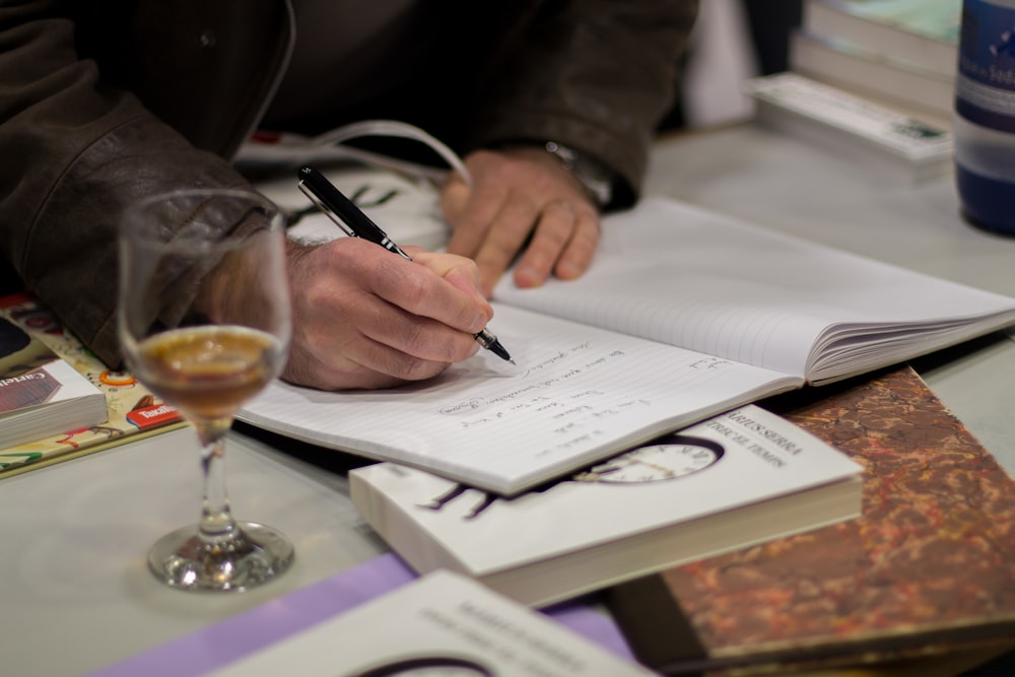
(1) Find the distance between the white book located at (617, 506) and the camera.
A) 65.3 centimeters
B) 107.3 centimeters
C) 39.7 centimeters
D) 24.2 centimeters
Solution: A) 65.3 centimeters
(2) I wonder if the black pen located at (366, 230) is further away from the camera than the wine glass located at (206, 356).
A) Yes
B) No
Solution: A) Yes
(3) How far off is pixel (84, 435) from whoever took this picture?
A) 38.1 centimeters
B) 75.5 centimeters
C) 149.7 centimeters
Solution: B) 75.5 centimeters
